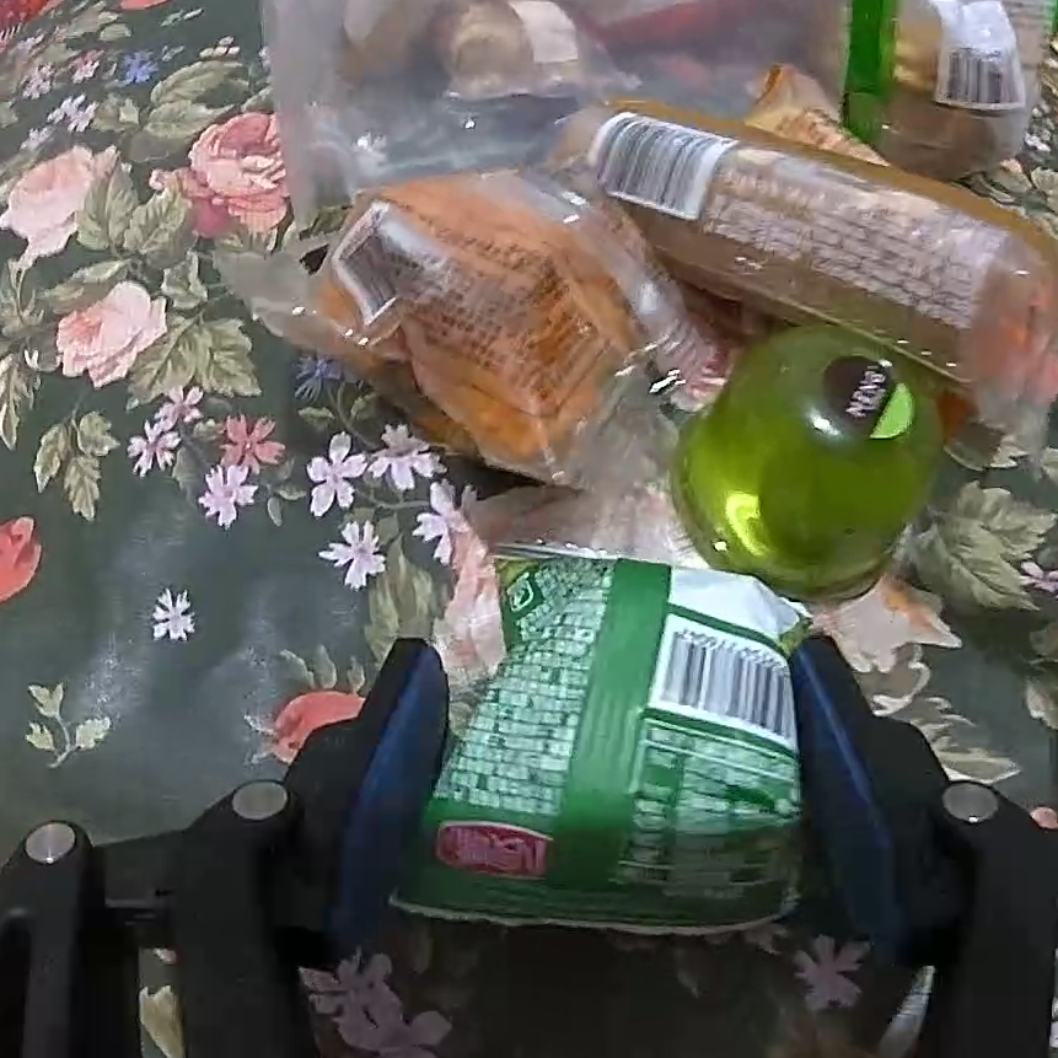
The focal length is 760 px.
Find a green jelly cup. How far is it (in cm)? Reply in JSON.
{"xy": [809, 468], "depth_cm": 12.2}
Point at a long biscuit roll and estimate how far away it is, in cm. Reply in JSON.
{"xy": [827, 235], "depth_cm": 12.6}
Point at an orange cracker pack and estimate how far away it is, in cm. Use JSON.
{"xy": [471, 309], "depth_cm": 11.8}
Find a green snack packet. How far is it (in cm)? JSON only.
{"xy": [618, 763], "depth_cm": 9.2}
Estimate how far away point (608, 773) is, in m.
0.091
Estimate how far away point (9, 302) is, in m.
0.160
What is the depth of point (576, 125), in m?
0.162
